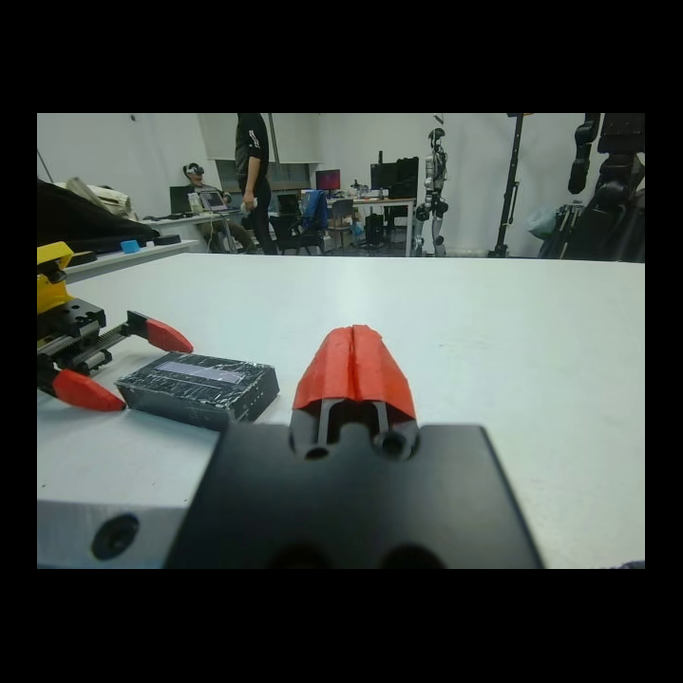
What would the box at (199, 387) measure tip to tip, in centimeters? approximately 12.0 centimetres
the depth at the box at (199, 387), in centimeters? approximately 20.8 centimetres
